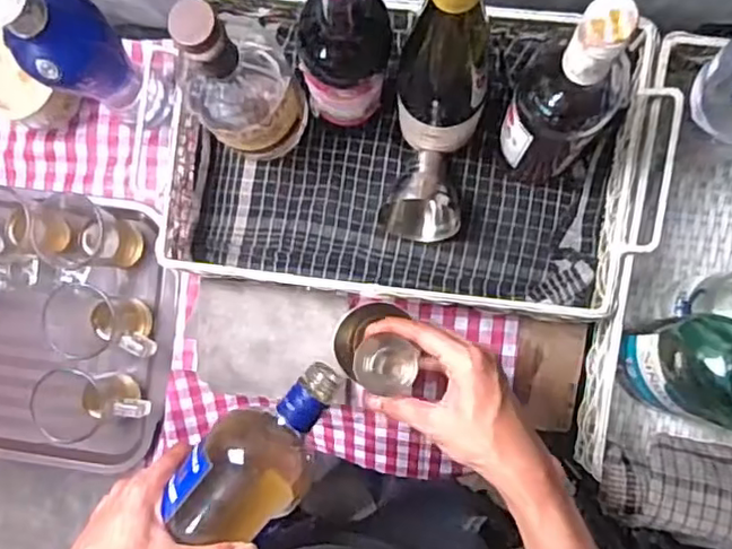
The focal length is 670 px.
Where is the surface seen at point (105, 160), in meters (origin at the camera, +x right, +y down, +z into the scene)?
(-0.295, -0.123, 0.758)

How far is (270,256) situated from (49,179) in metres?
0.289

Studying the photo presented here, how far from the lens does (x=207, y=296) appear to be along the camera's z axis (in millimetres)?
682

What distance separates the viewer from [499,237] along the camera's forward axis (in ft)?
2.209

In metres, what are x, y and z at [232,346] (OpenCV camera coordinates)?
(-0.139, 0.077, 0.680)

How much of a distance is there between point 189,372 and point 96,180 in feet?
0.804

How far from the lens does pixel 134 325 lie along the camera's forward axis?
2.281 ft

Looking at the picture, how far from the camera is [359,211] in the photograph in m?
0.684

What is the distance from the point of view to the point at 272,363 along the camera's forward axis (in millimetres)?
669

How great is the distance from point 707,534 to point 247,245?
488 millimetres

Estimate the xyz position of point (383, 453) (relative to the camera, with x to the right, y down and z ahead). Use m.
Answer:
(0.017, 0.201, 0.729)

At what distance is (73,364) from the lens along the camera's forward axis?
0.724 m

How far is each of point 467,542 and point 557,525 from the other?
16.5cm

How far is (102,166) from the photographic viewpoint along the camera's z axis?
75.7 centimetres

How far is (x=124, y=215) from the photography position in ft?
2.415

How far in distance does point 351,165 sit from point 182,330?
9.57 inches

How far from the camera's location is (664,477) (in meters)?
0.574

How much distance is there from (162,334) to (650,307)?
1.638ft
